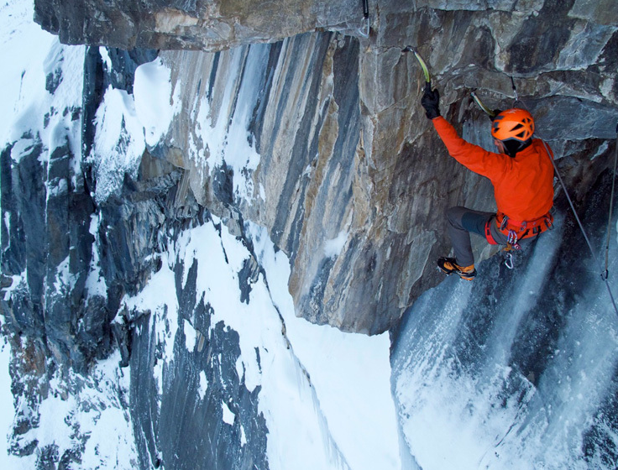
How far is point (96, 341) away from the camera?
1166cm

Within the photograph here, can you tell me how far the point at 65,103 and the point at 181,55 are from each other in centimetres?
589

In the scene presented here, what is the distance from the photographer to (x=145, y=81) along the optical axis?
753 cm

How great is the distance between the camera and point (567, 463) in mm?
3832

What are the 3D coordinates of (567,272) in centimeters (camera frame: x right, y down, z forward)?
(236, 34, 397)

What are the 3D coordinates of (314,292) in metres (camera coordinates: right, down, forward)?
(0.06, 0.60, 4.55)

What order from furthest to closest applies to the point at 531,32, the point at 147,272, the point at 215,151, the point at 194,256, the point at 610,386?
the point at 147,272 > the point at 194,256 > the point at 215,151 > the point at 610,386 > the point at 531,32

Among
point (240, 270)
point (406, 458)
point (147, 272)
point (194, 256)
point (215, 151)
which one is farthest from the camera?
point (147, 272)

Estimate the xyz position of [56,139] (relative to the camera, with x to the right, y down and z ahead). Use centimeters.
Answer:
(-614, -232, 1054)

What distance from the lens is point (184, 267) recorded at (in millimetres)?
9247

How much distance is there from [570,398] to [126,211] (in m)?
9.72

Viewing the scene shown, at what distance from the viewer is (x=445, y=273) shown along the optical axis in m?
4.46

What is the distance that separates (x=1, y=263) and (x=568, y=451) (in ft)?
43.6

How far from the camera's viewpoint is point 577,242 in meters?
3.92

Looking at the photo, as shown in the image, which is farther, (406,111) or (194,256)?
(194,256)

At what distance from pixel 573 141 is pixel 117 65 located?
9.06m

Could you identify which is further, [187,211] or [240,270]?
[187,211]

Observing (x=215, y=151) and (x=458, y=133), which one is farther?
(x=215, y=151)

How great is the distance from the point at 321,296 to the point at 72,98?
969 centimetres

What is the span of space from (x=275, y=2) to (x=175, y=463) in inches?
367

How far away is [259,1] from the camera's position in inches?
115

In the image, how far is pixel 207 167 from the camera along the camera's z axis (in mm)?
6143

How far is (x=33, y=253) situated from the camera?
1096cm
